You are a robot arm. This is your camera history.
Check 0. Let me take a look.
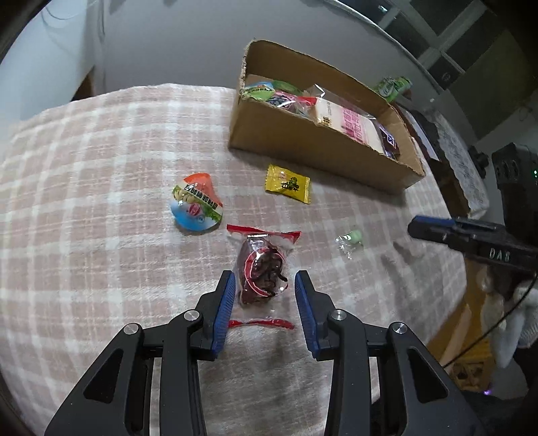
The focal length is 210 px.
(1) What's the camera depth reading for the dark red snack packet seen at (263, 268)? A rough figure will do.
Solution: The range from the camera to the dark red snack packet seen at (263, 268) is 5 inches.
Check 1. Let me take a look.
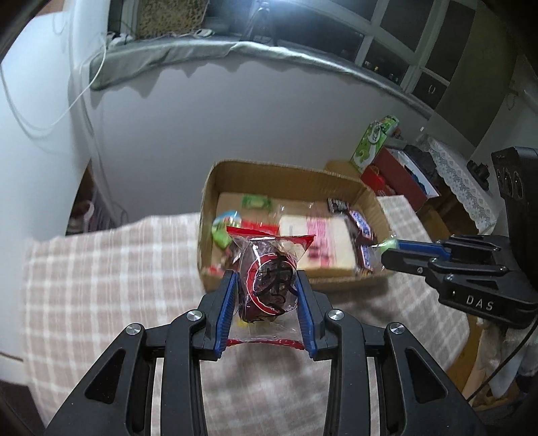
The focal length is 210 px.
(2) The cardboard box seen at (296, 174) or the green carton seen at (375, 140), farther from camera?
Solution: Between the green carton seen at (375, 140) and the cardboard box seen at (296, 174), the one that lies farther from the camera is the green carton.
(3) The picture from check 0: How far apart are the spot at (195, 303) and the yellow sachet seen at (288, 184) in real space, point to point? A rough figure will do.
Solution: The estimated distance from the yellow sachet seen at (288, 184) to the spot at (195, 303) is 5 inches.
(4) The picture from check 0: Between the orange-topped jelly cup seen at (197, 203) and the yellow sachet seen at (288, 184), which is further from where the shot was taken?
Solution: For the yellow sachet seen at (288, 184) versus the orange-topped jelly cup seen at (197, 203), the deeper object is the yellow sachet.
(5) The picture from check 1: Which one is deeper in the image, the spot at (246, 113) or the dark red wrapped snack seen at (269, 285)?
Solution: Of the pair the dark red wrapped snack seen at (269, 285) and the spot at (246, 113), the one farther out is the spot at (246, 113).
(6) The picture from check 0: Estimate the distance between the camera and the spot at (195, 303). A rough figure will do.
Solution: Along the camera's viewing axis, the spot at (195, 303) is 5 inches out.
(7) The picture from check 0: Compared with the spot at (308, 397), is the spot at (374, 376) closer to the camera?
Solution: No
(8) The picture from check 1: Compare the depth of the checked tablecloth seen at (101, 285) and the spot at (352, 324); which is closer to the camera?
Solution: Of the checked tablecloth seen at (101, 285) and the spot at (352, 324), the lower depth value goes to the spot at (352, 324).
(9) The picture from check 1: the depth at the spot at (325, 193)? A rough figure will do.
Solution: Measured from the camera, the spot at (325, 193) is 13 inches away.
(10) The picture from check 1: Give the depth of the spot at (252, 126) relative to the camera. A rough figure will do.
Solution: The distance between the lens and the spot at (252, 126) is 25 inches.
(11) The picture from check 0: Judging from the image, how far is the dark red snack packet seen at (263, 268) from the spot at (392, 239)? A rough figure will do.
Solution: The Euclidean distance from the dark red snack packet seen at (263, 268) to the spot at (392, 239) measures 8 inches.
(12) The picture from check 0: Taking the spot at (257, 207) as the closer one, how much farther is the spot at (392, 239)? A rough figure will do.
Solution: Taking the spot at (257, 207) as the reference, the spot at (392, 239) is farther away by 2 inches.
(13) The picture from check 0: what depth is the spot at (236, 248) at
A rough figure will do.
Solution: The spot at (236, 248) sits 6 inches from the camera.
